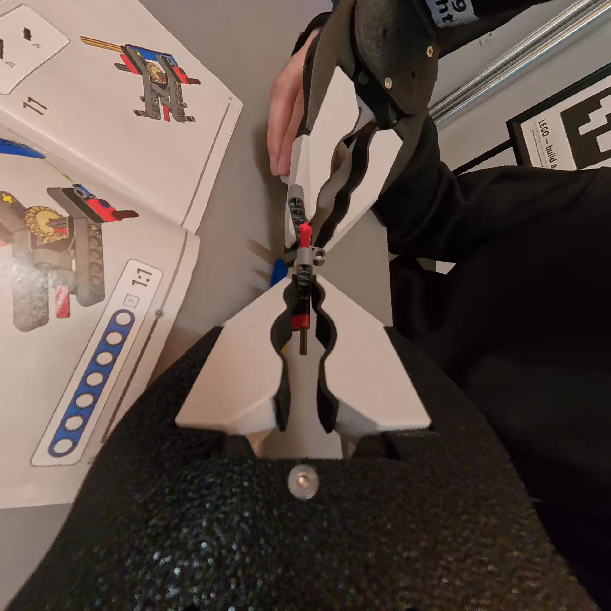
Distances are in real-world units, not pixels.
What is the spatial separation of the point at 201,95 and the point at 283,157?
2.82 inches

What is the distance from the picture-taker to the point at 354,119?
0.513 ft

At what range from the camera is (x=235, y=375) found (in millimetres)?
77

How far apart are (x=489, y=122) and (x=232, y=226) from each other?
12.290ft

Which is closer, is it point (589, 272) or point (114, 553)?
point (114, 553)

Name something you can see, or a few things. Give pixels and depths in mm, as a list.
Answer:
- assembly [309, 261]: 122 mm

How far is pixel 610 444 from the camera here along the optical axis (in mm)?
225

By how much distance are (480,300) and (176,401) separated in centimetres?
37.0

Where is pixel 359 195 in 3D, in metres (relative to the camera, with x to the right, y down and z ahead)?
(0.036, -0.074, 0.173)

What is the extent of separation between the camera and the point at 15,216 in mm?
85

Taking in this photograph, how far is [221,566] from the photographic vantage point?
0.131 feet

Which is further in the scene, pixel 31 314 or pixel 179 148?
pixel 179 148

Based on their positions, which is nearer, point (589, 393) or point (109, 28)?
point (109, 28)

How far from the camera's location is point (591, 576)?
0.712 feet

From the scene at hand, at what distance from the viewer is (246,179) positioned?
0.20 meters

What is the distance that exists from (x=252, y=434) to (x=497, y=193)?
1.425 ft

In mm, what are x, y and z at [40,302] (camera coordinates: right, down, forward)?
(-91, -1, 88)

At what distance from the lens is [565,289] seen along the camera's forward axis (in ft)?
0.92
